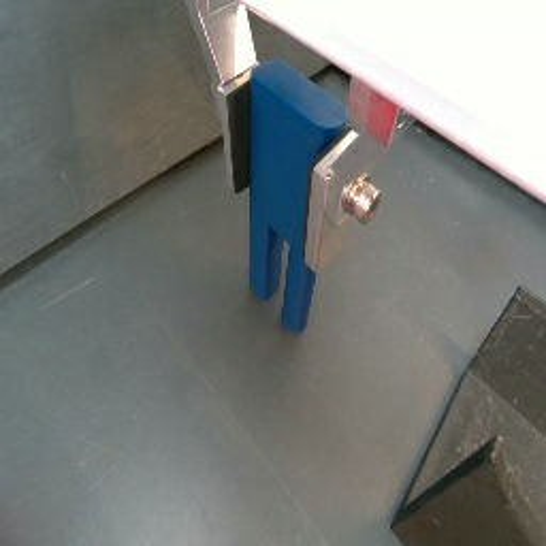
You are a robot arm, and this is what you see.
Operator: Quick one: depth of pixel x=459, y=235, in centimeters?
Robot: 23.3 centimeters
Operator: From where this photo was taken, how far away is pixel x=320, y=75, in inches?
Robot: 12.9 inches
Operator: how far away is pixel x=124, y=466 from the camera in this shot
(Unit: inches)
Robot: 5.9 inches
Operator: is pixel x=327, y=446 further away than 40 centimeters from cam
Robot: nope
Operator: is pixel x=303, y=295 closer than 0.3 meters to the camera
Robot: yep
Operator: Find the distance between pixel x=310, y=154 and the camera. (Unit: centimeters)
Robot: 11.7 centimeters
